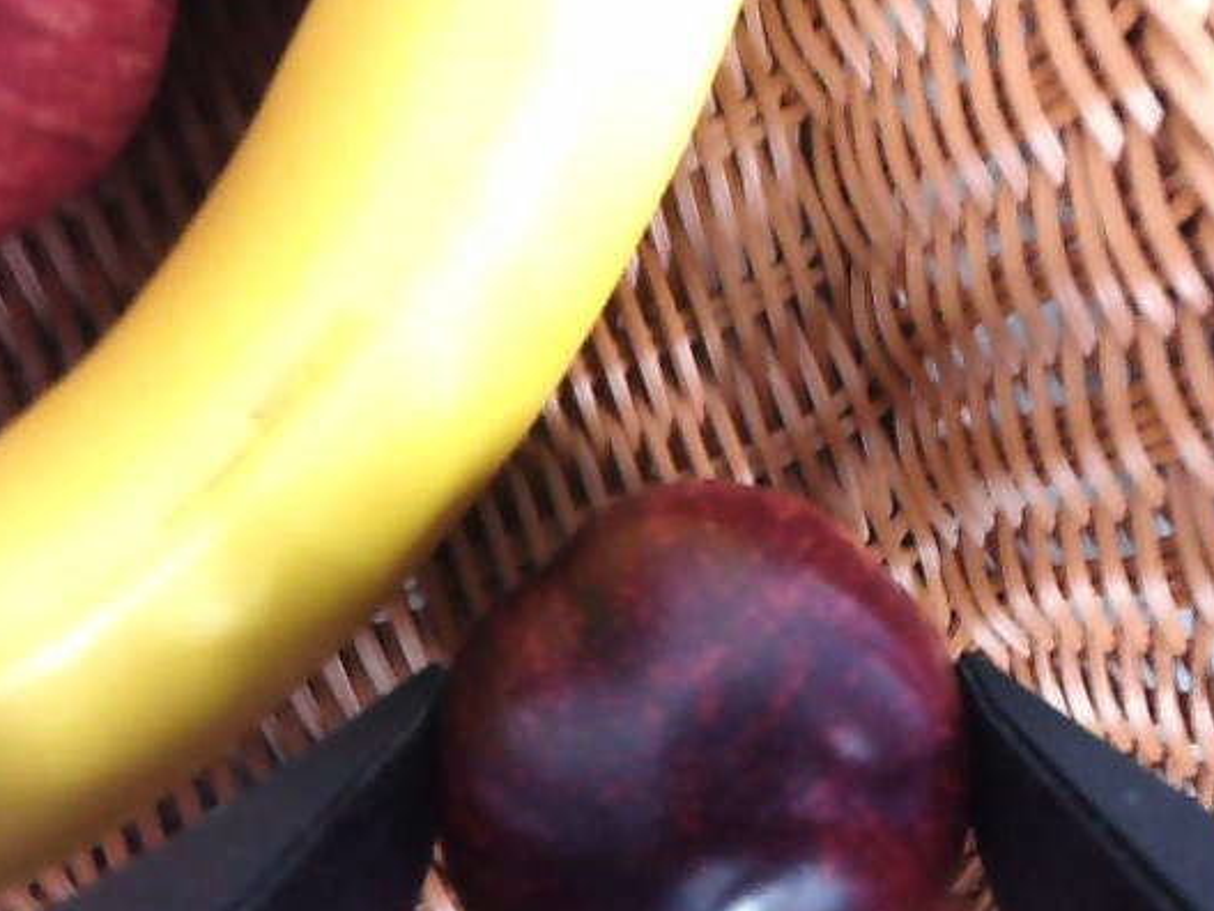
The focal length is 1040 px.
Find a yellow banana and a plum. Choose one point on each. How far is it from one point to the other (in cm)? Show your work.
Yellow banana: pixel (366, 346), depth ≈ 10.3 cm
Plum: pixel (700, 737), depth ≈ 9.7 cm
Offset in the image plane ≈ 4.9 cm
Depth offset = 10.3 - 9.7 = 0.6 cm
Straight-line distance = √(offset in the image plane² + depth offset²) = √(4.9² + 0.6²) = 4.9 cm
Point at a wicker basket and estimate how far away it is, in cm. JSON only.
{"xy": [1056, 346], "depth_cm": 12.9}
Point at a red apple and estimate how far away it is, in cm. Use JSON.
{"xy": [44, 47], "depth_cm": 9.7}
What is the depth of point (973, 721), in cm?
11.0
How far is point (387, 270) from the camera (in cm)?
10.2
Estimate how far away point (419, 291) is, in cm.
10.2
